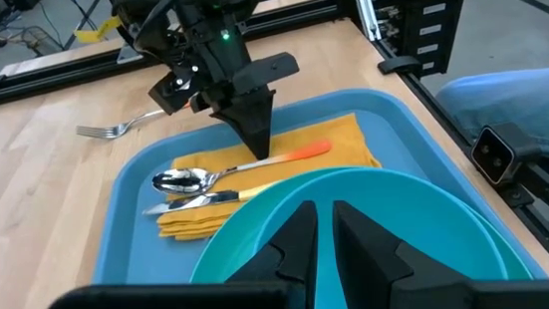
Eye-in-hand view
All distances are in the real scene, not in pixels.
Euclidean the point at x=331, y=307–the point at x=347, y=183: 9cm
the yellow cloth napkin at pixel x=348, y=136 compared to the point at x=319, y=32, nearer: the yellow cloth napkin at pixel x=348, y=136
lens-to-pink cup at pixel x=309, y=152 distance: not found
